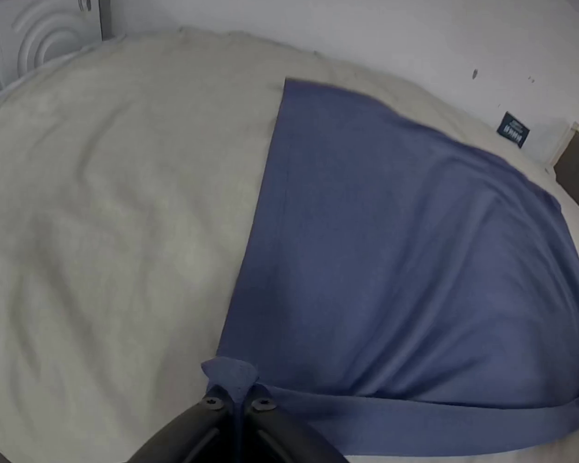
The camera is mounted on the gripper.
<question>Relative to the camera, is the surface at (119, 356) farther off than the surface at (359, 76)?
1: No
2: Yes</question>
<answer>1</answer>
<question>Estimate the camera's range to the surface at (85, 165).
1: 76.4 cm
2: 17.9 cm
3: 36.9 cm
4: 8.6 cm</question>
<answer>2</answer>
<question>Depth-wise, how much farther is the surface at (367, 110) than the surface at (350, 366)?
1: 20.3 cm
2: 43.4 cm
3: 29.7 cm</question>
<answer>1</answer>
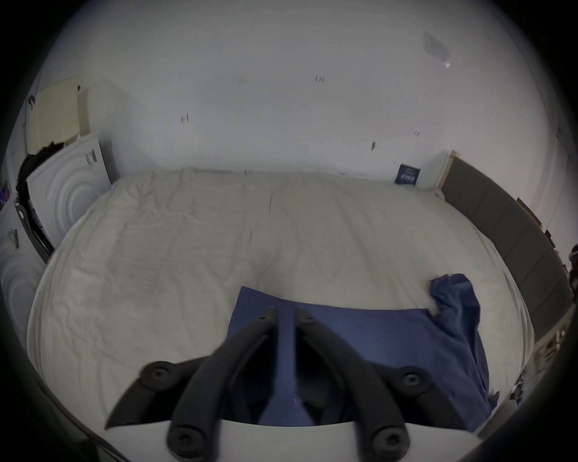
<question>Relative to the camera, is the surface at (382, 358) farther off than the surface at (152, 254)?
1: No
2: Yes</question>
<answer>1</answer>
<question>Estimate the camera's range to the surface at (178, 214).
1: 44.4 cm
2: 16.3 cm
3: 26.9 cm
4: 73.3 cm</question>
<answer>1</answer>
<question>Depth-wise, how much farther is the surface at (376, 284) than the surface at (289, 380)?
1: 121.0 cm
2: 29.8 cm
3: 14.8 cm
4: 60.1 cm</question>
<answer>3</answer>
